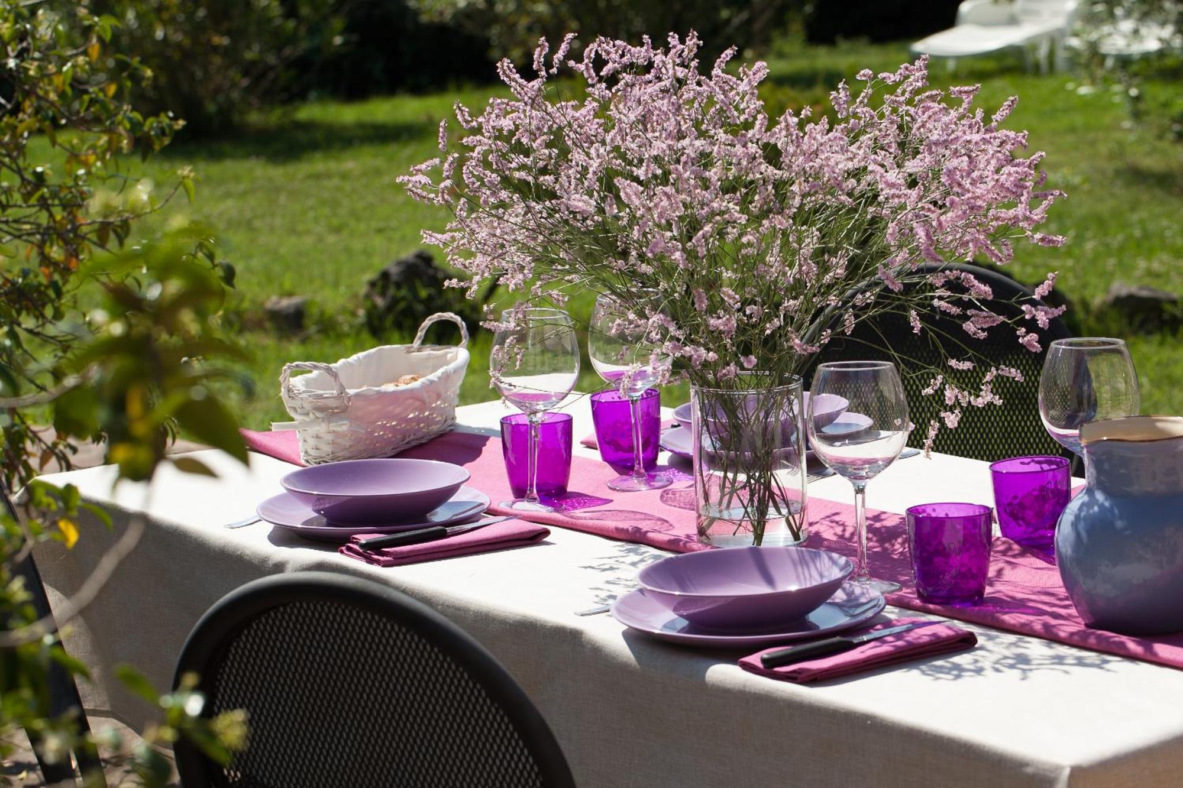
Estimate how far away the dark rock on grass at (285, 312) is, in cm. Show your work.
Edge pixels: (264, 312), (306, 312)
Actual size ≈ 23.1 cm
Size in the image = 306 - 264 = 42 px
Focal length ≈ 1410 px
Distance from the camera = focal length × actual size / size in the image = 1410 × 23.1 / 42 = 775.5 cm
